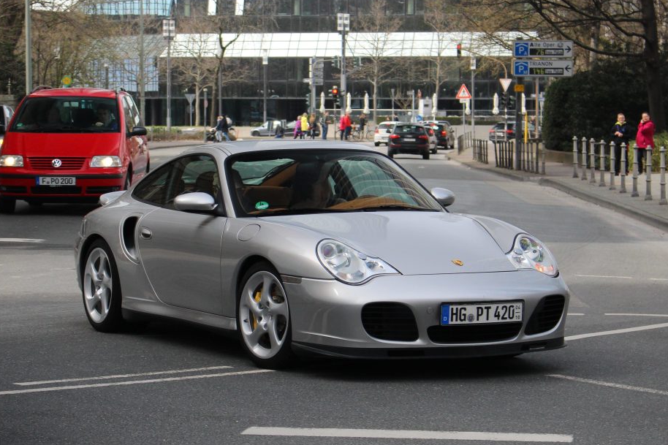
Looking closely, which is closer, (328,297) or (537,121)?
(328,297)

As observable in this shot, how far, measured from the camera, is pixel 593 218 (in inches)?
877

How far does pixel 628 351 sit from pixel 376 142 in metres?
65.2

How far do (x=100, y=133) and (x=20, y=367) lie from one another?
43.8 feet

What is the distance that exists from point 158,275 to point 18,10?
129 ft

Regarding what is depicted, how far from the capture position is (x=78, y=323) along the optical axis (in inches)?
388

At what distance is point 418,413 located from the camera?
651 centimetres

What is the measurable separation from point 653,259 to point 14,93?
38.1 m

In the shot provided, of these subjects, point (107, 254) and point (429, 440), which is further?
point (107, 254)

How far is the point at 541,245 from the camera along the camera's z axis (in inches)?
319

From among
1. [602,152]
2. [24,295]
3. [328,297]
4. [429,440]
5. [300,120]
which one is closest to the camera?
[429,440]

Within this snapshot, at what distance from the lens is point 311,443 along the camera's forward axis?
5856mm

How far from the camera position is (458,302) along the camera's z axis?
287 inches

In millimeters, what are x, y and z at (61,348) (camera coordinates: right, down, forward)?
(-1748, 810, 8598)

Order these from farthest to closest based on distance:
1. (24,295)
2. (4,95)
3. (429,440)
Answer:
(4,95) → (24,295) → (429,440)

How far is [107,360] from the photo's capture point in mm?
8138

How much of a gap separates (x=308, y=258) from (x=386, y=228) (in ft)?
2.10

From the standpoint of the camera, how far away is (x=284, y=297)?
24.6ft

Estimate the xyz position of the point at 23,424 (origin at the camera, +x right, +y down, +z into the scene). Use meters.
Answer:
(-1.43, 0.94, 6.20)

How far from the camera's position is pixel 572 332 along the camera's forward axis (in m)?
9.51

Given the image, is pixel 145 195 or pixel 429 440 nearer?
pixel 429 440

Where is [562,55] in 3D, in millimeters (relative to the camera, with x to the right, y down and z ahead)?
(6431, -4692, 37824)

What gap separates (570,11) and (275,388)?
112 feet
